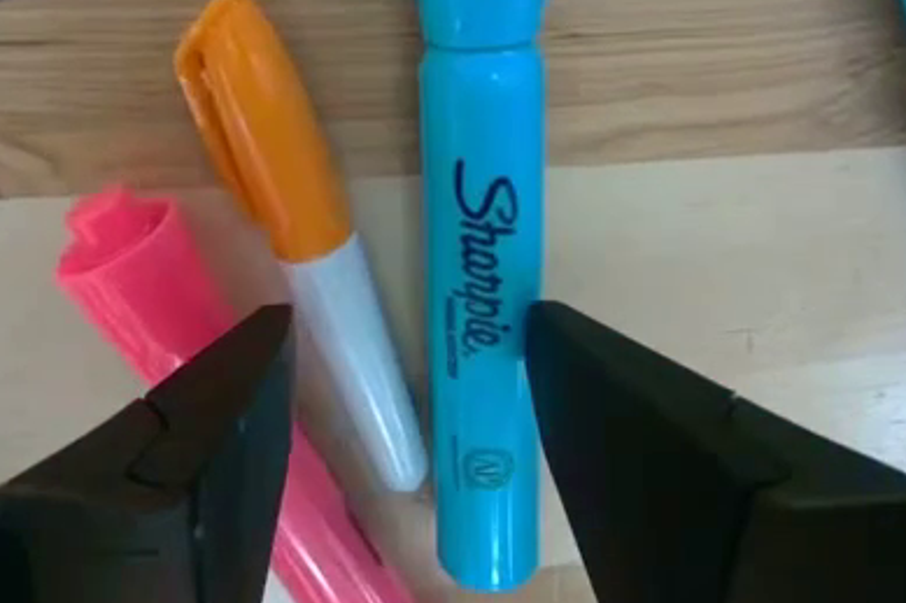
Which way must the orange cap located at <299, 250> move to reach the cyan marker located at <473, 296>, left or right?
right
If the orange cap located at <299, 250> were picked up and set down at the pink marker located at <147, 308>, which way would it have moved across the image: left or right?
left
